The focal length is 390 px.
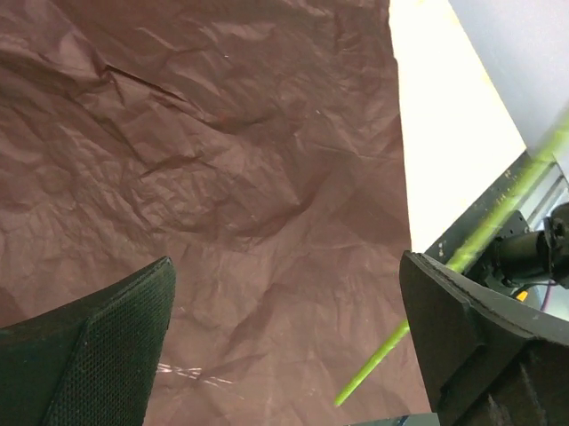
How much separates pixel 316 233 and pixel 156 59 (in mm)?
205

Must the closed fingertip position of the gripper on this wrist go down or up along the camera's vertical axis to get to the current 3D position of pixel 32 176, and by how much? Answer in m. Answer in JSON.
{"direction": "up", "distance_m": 0.042}

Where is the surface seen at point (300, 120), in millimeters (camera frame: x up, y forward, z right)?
(94, 391, 16)

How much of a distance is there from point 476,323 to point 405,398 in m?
0.315

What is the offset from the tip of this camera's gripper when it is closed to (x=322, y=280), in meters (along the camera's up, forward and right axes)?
(-0.043, 0.205, 0.032)

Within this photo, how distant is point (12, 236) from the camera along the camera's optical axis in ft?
0.739

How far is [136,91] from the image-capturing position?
0.998 feet

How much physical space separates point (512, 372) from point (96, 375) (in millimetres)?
89

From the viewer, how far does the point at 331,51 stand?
0.439 metres

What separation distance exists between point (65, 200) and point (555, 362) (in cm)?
26.5

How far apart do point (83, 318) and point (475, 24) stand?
0.783m

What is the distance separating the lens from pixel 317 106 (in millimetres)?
408

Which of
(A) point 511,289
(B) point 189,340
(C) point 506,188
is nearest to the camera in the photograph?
(B) point 189,340

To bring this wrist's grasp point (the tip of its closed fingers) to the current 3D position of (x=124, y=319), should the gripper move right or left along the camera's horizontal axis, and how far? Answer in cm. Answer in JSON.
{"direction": "left", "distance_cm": 4.5}

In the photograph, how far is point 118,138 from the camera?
286 mm

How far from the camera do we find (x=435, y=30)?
0.583m

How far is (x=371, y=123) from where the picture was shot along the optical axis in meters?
0.440

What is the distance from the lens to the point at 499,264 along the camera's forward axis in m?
0.486

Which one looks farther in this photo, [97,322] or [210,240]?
[210,240]

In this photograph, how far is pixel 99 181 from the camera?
26.7 centimetres

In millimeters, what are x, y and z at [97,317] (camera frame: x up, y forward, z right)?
(-24, 87, -42)

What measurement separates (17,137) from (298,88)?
0.255 meters

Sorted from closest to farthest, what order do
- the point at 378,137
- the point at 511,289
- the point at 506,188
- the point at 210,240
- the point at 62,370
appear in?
the point at 62,370 < the point at 210,240 < the point at 378,137 < the point at 511,289 < the point at 506,188

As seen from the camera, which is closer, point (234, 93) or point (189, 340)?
point (189, 340)

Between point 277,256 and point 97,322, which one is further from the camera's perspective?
point 277,256

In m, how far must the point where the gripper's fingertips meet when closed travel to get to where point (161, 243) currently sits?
0.167

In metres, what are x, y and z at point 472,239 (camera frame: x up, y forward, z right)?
(-0.034, 0.497, 0.246)
